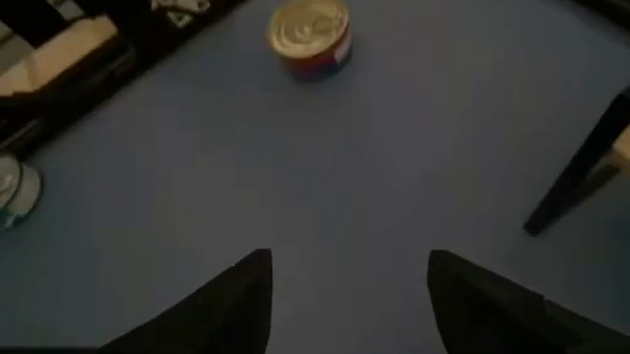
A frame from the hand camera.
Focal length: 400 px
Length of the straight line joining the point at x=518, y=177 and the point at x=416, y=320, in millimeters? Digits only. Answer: 148
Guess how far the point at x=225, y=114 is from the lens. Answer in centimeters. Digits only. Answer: 45.1
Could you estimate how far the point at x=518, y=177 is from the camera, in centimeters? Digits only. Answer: 33.7
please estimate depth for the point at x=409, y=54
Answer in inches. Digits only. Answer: 16.5
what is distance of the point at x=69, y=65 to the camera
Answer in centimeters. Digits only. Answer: 53.3
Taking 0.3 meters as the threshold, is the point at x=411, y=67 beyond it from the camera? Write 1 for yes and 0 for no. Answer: 1
